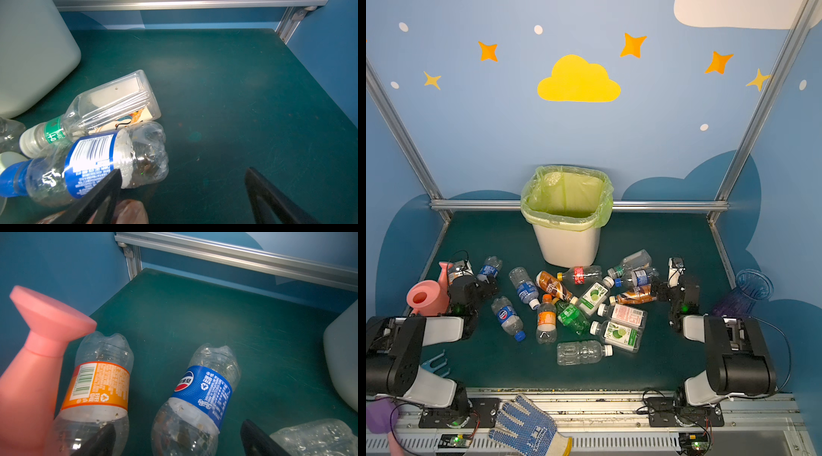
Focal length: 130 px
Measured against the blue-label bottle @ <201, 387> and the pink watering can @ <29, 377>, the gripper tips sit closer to the blue-label bottle.
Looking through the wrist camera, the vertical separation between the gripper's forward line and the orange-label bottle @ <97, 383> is 1.5 cm up.
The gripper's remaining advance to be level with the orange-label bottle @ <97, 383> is 2.8 cm.
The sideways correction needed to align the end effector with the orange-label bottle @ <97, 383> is 7.0 cm left.
